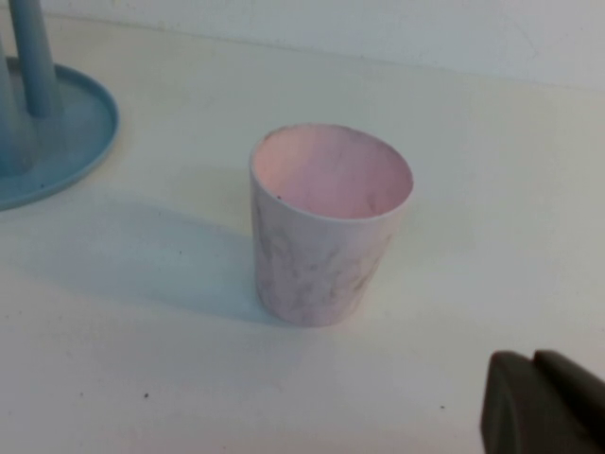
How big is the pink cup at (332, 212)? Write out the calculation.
Real size ≈ 10.2 cm
Endpoints: (329, 126), (336, 322)
Apparent size = √((336 - 329)² + (322 - 126)²) = 196 px
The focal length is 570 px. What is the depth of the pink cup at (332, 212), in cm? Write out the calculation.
Distance = focal length · real size / apparent size = 570 · 10.2 / 196 = 29.7 cm
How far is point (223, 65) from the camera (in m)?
0.526
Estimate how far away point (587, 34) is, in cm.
56.3
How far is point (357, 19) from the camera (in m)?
0.554
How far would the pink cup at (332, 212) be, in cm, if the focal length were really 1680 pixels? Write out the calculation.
Distance = focal length · real size / apparent size = 1680 · 10.2 / 196 = 87.4 cm
